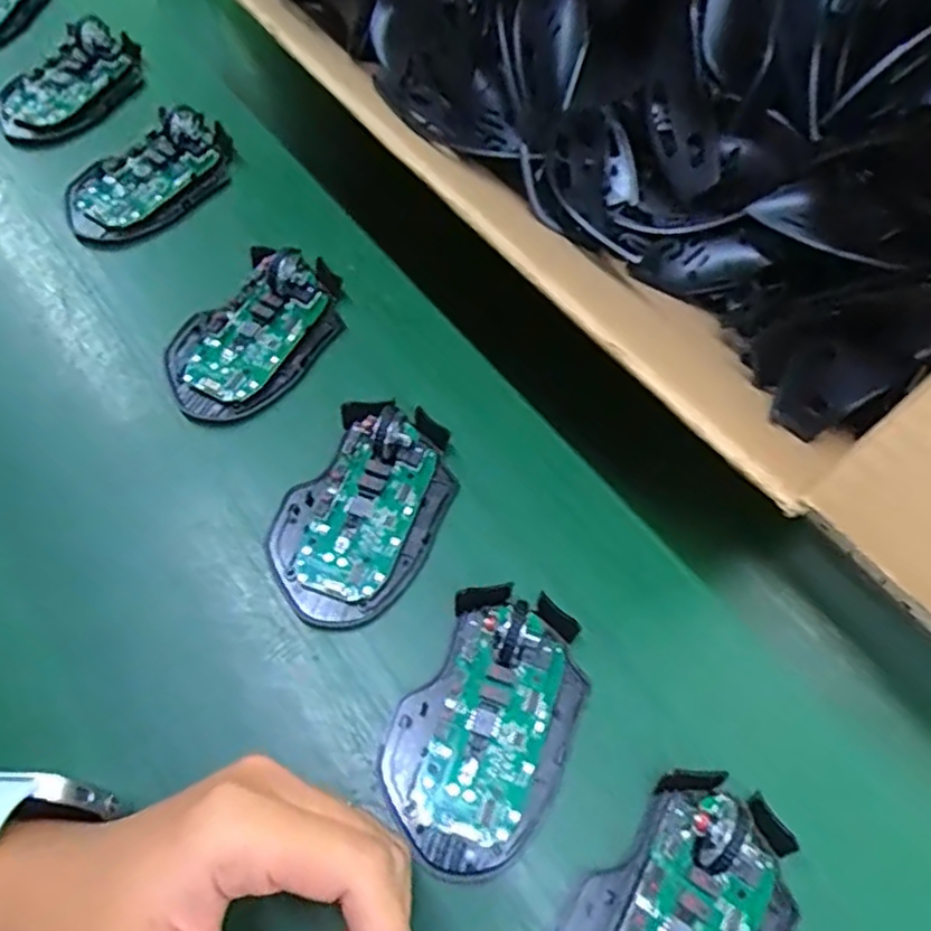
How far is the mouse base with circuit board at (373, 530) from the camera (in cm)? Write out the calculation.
Opposite edges: (426, 412), (298, 617)
Real size ≈ 11.6 cm
Size in the image = √((426 - 298)² + (617 - 412)²) = 242 px
Focal length ≈ 730 px
Distance from the camera = focal length × real size / size in the image = 730 × 11.6 / 242 = 35.0 cm
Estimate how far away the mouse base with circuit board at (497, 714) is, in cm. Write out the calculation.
Opposite edges: (551, 601), (417, 857)
Real size ≈ 12.1 cm
Size in the image = √((551 - 417)² + (857 - 601)²) = 289 px
Distance from the camera = focal length × real size / size in the image = 730 × 12.1 / 289 = 30.6 cm
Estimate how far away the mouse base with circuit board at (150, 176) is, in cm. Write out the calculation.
Opposite edges: (74, 235), (220, 123)
Real size ≈ 11.5 cm
Size in the image = √((220 - 74)² + (235 - 123)²) = 184 px
Distance from the camera = focal length × real size / size in the image = 730 × 11.5 / 184 = 45.6 cm
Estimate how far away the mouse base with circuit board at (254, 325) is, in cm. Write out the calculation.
Opposite edges: (322, 259), (183, 415)
Real size ≈ 11.5 cm
Size in the image = √((322 - 183)² + (415 - 259)²) = 209 px
Distance from the camera = focal length × real size / size in the image = 730 × 11.5 / 209 = 40.2 cm
